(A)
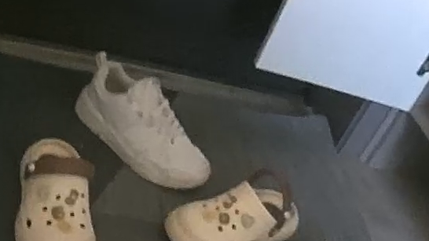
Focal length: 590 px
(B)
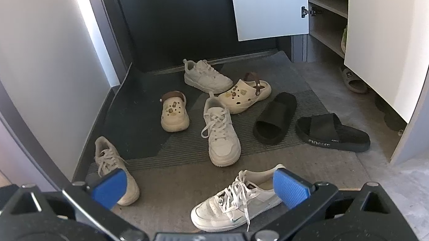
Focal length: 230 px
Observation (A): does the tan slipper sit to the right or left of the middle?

left

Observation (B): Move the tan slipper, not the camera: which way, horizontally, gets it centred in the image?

left

